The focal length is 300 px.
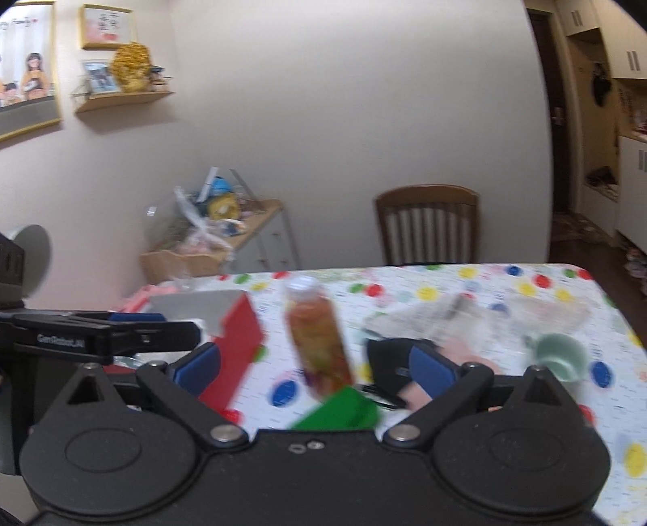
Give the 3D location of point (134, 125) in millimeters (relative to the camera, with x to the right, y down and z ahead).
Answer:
(-714, -589, 916)

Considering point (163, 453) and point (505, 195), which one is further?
point (505, 195)

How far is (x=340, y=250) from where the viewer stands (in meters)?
1.45

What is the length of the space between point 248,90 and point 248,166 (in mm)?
369

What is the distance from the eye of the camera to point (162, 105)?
3.450 ft

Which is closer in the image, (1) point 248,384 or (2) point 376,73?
(1) point 248,384

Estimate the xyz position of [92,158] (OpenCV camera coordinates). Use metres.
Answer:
(-0.755, -0.396, 0.750)

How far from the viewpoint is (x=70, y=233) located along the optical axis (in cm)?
69.0

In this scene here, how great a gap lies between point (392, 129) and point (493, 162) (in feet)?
1.49

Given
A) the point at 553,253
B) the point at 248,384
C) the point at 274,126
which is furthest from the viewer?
the point at 553,253

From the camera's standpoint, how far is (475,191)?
3.734ft

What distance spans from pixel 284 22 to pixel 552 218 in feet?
9.09

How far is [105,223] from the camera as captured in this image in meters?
0.82

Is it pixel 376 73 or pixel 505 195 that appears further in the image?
pixel 505 195

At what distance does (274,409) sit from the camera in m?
0.41

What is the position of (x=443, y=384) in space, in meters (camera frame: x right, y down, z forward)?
(0.046, 0.040, 0.098)

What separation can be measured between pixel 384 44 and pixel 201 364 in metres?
1.31

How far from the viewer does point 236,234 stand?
110.5 cm

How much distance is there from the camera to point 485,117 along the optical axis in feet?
3.18

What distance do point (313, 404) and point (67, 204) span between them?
90.1 cm

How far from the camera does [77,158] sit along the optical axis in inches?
27.16

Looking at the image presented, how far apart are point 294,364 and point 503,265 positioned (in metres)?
0.50

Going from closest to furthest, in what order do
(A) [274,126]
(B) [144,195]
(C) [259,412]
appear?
(C) [259,412], (B) [144,195], (A) [274,126]
